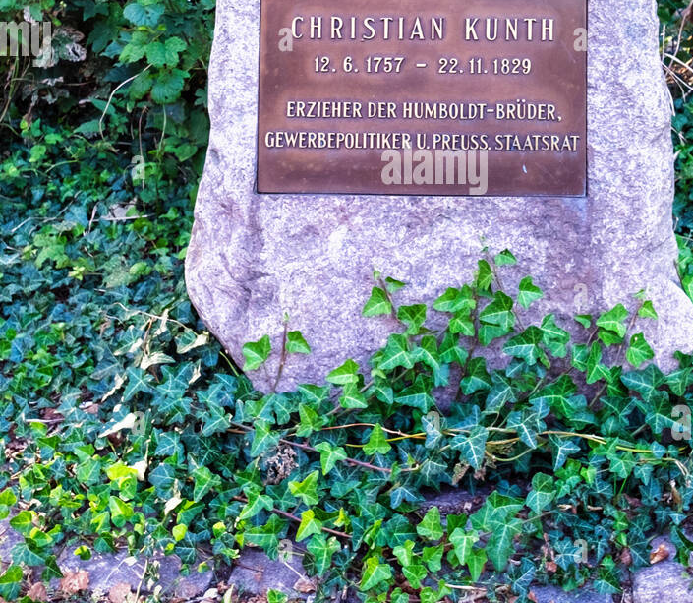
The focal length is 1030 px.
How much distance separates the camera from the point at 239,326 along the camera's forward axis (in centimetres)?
327

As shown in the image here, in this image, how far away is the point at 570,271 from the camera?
3.14m

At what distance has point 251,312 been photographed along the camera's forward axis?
3268 mm

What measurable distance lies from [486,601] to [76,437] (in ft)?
4.57

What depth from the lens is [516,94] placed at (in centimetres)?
314

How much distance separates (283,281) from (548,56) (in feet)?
3.55

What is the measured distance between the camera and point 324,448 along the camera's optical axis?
2.93 m

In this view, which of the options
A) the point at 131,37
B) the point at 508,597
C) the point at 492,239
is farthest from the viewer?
the point at 131,37

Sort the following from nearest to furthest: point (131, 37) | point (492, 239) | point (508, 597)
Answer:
point (508, 597)
point (492, 239)
point (131, 37)

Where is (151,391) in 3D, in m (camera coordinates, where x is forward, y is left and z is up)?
(3.38, 0.61, -0.28)

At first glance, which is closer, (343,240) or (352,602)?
(352,602)

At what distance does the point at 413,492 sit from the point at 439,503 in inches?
5.2

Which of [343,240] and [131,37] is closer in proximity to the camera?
[343,240]

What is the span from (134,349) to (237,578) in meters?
1.03

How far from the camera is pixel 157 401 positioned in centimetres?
328

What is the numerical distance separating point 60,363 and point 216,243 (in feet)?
2.80

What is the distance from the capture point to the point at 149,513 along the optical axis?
300 centimetres

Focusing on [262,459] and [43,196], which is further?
[43,196]

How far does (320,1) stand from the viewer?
10.5 ft

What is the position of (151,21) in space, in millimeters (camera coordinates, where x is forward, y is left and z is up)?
(4095, 773, 1116)

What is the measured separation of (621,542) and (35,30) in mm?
3573

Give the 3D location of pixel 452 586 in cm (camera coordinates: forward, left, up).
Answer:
(269, -28, -73)

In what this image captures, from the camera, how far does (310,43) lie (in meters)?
3.20
